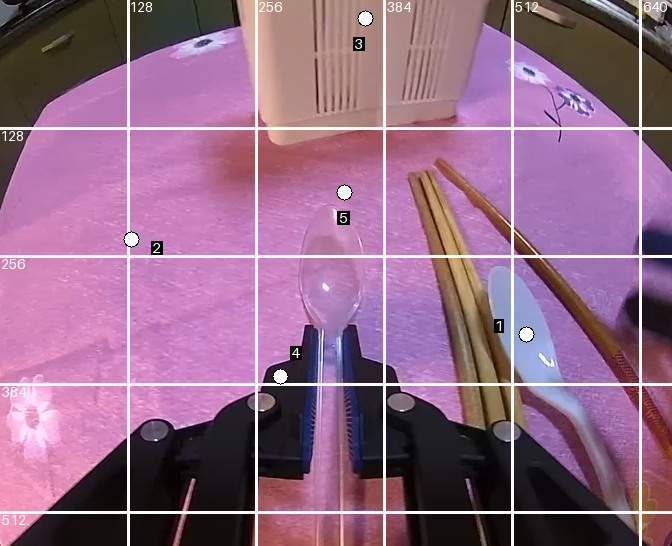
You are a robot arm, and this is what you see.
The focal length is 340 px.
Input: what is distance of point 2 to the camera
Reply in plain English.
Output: I'd say 158 millimetres.
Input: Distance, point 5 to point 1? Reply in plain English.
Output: I'd say 112 millimetres.
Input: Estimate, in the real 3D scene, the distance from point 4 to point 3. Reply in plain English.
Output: It comes to 161 millimetres.
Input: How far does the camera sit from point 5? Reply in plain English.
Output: Maybe 175 millimetres.
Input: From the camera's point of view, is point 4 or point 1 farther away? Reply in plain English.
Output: Point 1, it's more distant.
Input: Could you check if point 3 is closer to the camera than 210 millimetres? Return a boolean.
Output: True
